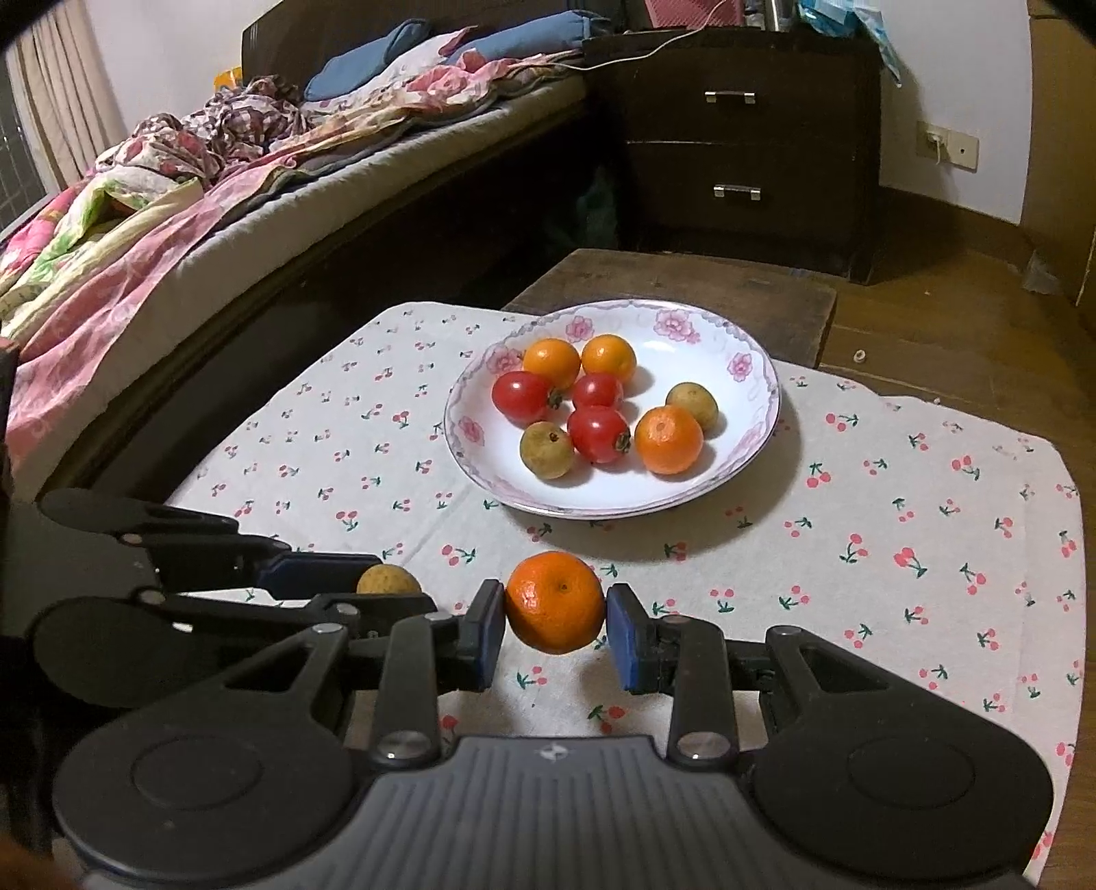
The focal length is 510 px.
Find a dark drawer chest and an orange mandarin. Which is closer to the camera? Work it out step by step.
Dark drawer chest: pixel (740, 137), depth ≈ 74.8 cm
Orange mandarin: pixel (555, 611), depth ≈ 13.8 cm
Depths: 13.8 < 74.8
Answer: orange mandarin
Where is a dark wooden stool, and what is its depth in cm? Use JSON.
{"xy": [686, 288], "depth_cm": 42.2}
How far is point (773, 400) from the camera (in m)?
0.241
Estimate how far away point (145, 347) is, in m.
0.319
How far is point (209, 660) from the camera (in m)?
0.091
